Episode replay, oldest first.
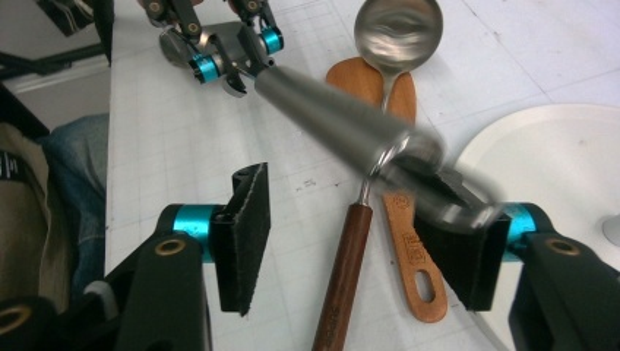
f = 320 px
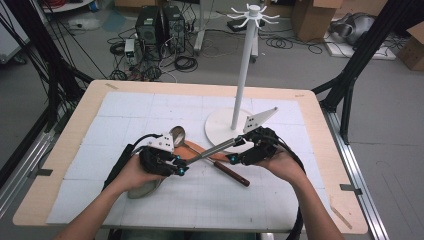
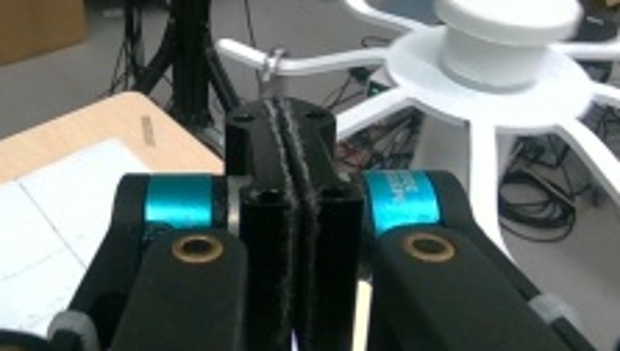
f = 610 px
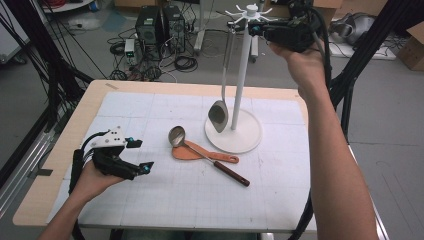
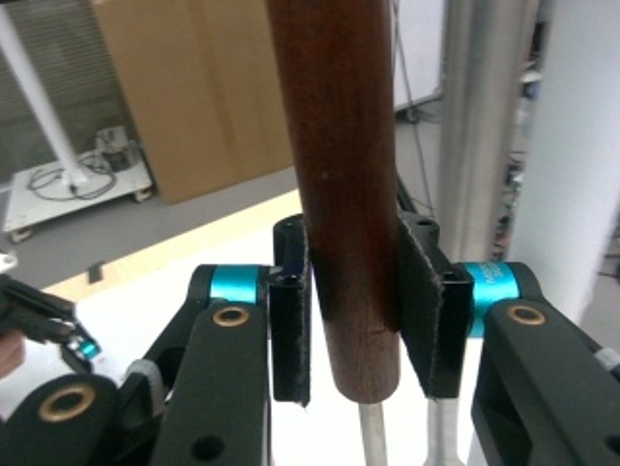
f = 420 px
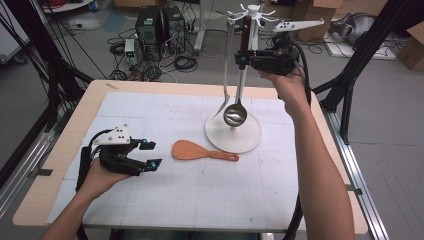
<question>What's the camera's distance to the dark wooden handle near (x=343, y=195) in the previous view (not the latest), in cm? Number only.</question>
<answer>7.8</answer>
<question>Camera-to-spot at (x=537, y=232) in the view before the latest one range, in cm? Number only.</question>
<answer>8.3</answer>
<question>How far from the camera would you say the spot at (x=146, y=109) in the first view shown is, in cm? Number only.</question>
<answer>30.2</answer>
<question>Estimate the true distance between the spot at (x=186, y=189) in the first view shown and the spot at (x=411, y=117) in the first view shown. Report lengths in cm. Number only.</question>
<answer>19.1</answer>
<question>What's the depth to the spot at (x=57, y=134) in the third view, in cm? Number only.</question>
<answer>74.7</answer>
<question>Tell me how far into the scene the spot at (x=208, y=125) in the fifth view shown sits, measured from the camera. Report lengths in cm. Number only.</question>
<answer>192.5</answer>
